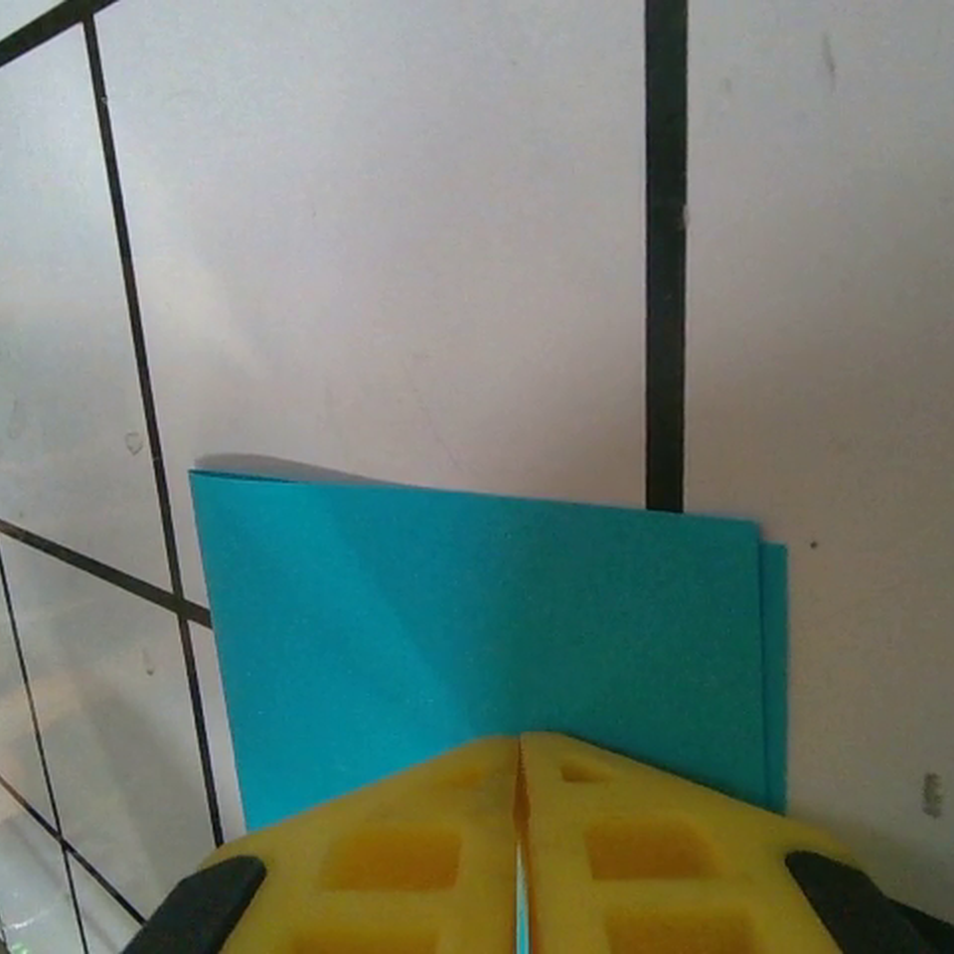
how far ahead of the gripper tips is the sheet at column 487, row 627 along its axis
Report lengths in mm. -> approximately 8 millimetres
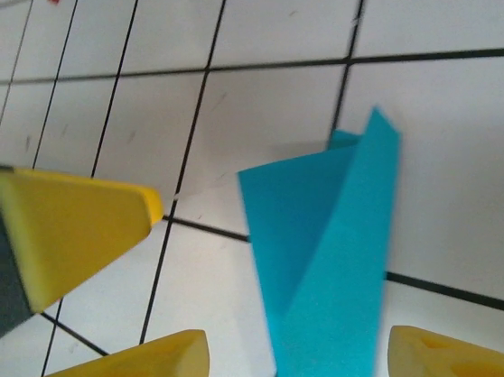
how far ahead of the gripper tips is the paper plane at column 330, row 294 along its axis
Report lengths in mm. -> approximately 37 millimetres
